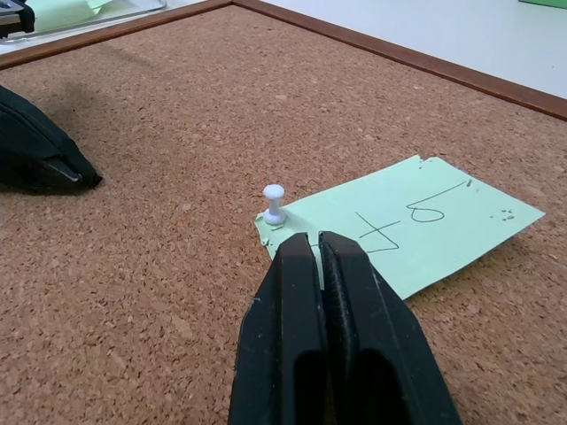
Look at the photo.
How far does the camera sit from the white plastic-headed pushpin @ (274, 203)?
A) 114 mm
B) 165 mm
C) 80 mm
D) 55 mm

A

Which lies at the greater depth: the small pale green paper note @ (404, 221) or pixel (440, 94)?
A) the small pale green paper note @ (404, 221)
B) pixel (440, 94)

B

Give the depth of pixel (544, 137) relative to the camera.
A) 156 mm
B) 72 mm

A

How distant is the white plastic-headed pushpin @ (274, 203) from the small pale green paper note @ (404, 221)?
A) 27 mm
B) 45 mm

B

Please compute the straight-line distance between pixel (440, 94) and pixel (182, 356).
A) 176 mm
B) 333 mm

A

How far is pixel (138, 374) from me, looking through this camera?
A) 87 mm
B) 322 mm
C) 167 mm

A

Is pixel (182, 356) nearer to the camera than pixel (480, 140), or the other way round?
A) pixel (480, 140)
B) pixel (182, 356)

B

